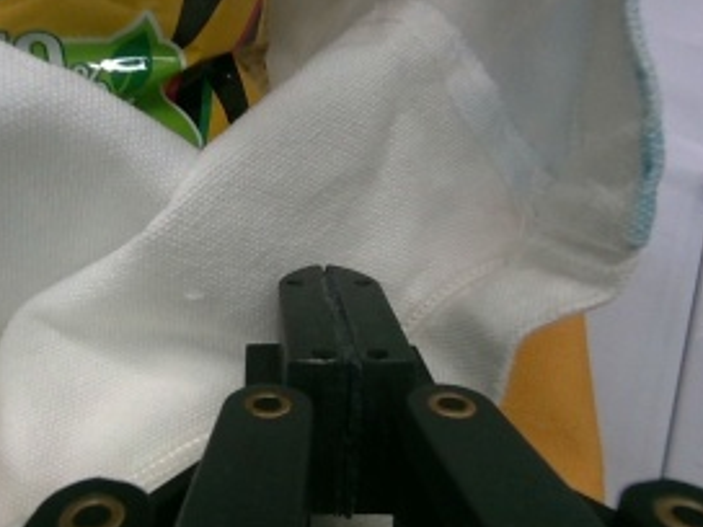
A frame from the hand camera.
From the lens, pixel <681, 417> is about 5.0 in away.
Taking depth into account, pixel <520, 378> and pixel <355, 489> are 1.5 in apart.
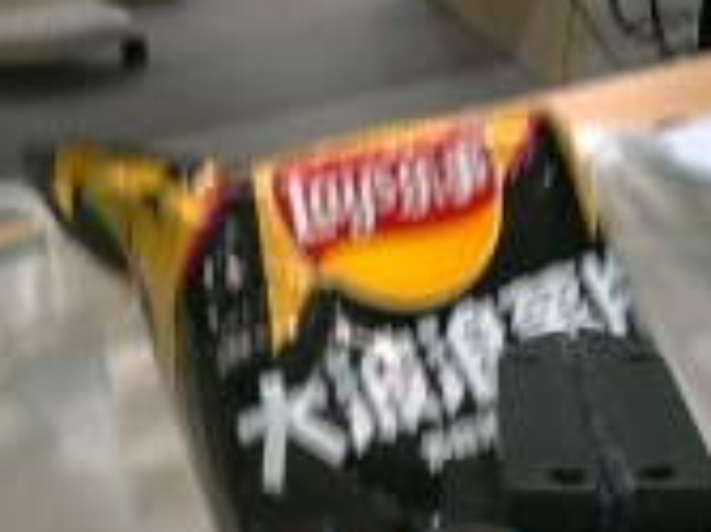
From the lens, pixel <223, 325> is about 7.9 in away.
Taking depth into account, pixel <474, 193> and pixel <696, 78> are 17.8 in apart.
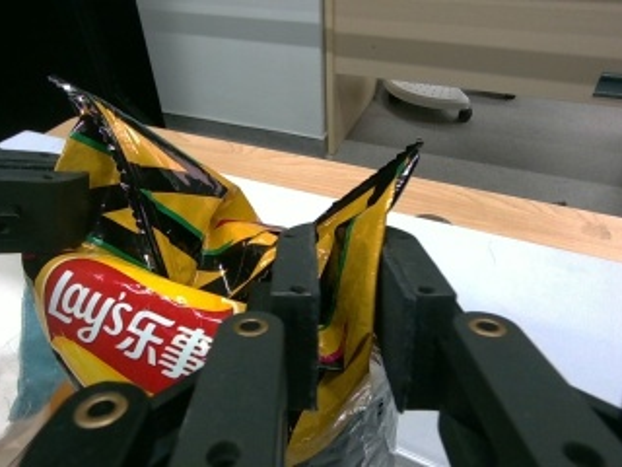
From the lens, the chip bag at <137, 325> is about 3.4 in away.
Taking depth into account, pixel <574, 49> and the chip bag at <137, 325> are 54.7 in apart.
